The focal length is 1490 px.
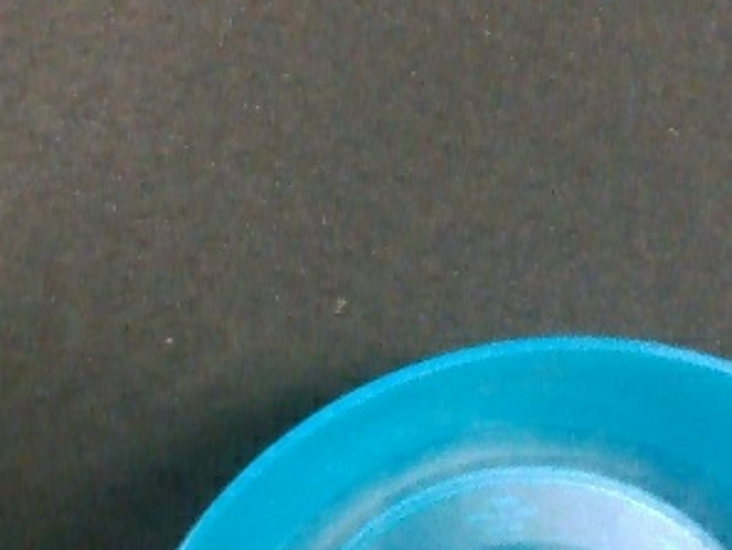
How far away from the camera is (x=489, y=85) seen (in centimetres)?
23.6

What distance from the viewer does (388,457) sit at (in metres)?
0.215

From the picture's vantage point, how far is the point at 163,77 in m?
0.236

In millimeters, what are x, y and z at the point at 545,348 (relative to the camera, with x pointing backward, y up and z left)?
(-186, -9, -22)

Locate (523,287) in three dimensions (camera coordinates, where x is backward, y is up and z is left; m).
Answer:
(-0.234, -0.002, -0.024)

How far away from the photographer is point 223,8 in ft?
0.777

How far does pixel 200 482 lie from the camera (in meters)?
0.231

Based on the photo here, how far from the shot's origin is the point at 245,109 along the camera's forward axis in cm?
23.6

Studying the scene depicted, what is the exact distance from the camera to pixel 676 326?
0.233 m

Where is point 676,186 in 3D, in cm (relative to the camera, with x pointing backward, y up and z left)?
(-23.5, 1.4, -4.8)

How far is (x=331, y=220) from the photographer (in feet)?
0.769

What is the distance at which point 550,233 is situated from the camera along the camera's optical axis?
23.4 cm

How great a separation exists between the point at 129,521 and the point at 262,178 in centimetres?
5.7

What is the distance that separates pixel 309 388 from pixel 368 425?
1.38 inches

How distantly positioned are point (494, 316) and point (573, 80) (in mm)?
38

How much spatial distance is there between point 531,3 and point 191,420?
8.3 cm

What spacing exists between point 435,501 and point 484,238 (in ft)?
0.137
